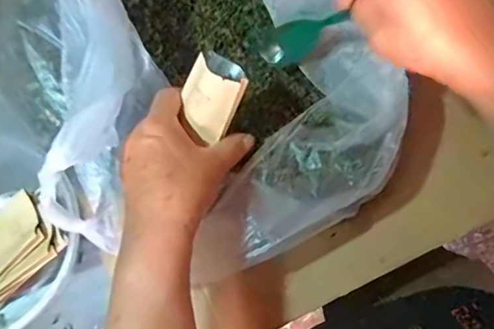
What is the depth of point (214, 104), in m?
0.38
